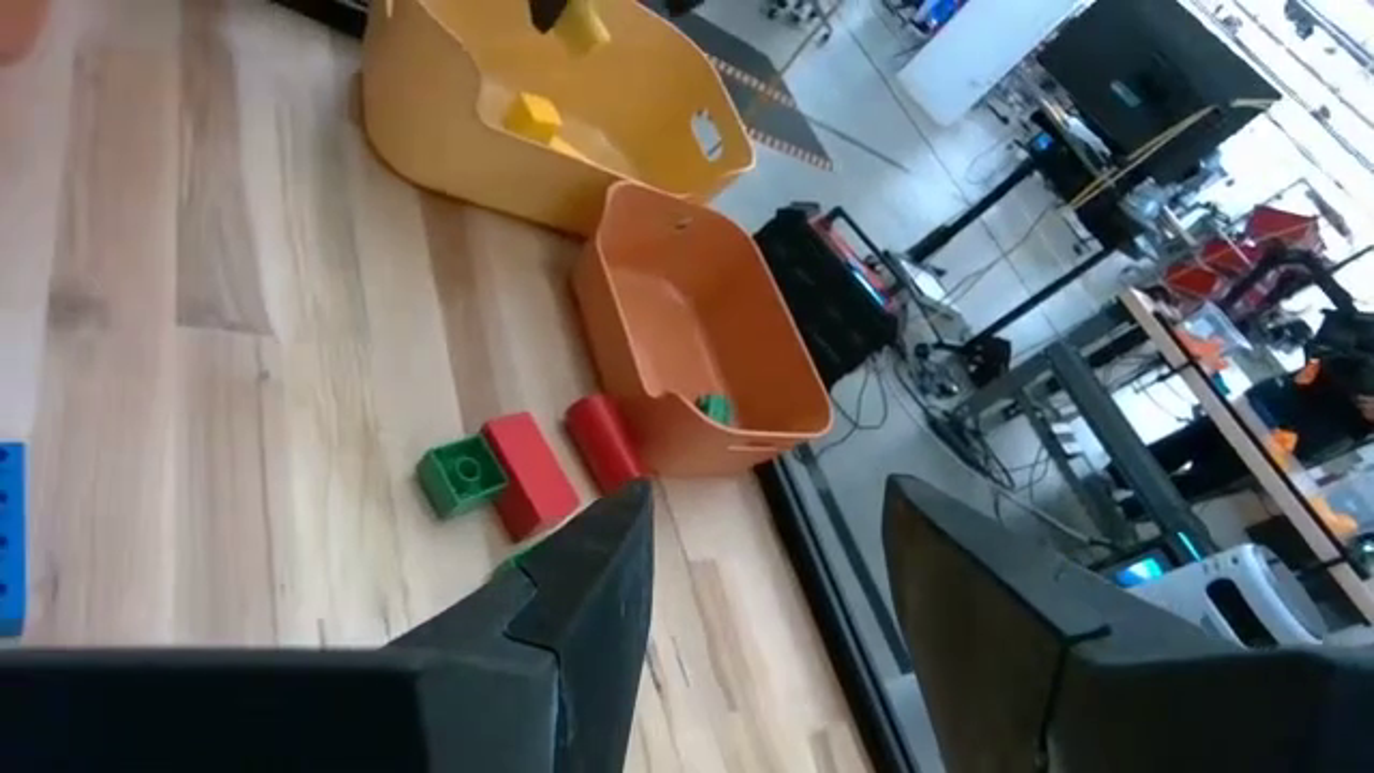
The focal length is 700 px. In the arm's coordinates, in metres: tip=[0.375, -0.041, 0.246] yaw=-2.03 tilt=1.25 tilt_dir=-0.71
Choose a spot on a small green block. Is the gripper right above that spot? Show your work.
Small green block: pixel (460, 473)
Where the gripper would land: below the picture
Gap right in the picture ≈ 0.002 m
Gap up in the picture ≈ 0.155 m
Picture right, in the arm's axes = (cos(yaw), sin(yaw)) = (cos(-2.03), sin(-2.03)) = (-0.443, -0.896)
Picture up, in the arm's axes = (-sin(yaw), cos(yaw)) = (0.896, -0.443)
Move = gap right × picture right + gap up × picture up = 0.002 × (-0.443, -0.896) + 0.155 × (0.896, -0.443) = (0.138, -0.070) m
Target = tip + move = (0.375, -0.041) + (0.138, -0.070) = (0.513, -0.111) m
Distance to move = √(0.138² + (-0.070)²) = 0.155 m
Lined up (within 0.02 m)? 0.155 ≥ 0.02, so no
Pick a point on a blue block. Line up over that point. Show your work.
Blue block: pixel (16, 469)
Where the gripper would land: below the picture
Gap right in the picture ≈ -0.143 m
Gap up in the picture ≈ 0.089 m
Picture right, in the arm's axes = (cos(yaw), sin(yaw)) = (cos(-2.03), sin(-2.03)) = (-0.443, -0.896)
Picture up, in the arm's axes = (-sin(yaw), cos(yaw)) = (0.896, -0.443)
Move = gap right × picture right + gap up × picture up = -0.143 × (-0.443, -0.896) + 0.089 × (0.896, -0.443) = (0.143, 0.089) m
Target = tip + move = (0.375, -0.041) + (0.143, 0.089) = (0.518, 0.048) m
Distance to move = √(0.143² + 0.089²) = 0.168 m
Lined up before moving (within 0.02 m)? 0.168 ≥ 0.02, so no
